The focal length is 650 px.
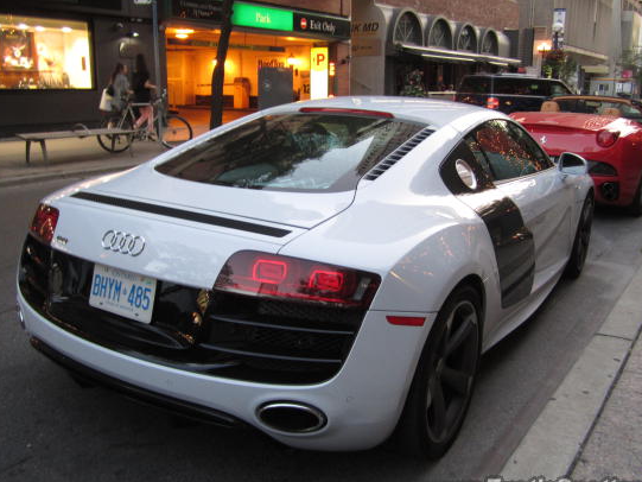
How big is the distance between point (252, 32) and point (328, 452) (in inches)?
807

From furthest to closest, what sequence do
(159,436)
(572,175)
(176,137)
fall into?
(176,137), (572,175), (159,436)

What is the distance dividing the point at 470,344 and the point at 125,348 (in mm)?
1501

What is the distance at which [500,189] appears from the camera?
3541mm

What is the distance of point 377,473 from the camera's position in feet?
8.99

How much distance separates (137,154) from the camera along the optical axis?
13.3 meters

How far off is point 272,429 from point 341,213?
855 millimetres

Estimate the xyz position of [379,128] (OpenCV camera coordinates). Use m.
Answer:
(0.30, -0.58, 3.33)

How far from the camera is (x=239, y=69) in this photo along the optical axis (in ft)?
94.9

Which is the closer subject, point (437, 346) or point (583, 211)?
point (437, 346)

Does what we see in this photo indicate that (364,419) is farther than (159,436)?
No

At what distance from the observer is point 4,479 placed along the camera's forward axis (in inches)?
103

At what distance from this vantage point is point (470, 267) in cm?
280

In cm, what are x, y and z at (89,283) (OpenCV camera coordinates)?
(-93, 17, 262)

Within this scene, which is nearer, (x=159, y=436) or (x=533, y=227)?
(x=159, y=436)

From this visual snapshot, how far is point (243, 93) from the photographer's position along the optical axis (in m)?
29.0

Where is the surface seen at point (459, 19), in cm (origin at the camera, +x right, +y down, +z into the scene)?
(721, -1149, 3358)

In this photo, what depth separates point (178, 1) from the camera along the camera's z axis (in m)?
18.4

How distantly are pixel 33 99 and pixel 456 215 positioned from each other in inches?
590

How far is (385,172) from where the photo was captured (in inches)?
114

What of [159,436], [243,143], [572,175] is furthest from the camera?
[572,175]

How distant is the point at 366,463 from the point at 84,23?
53.0ft

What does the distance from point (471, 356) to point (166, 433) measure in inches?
56.7
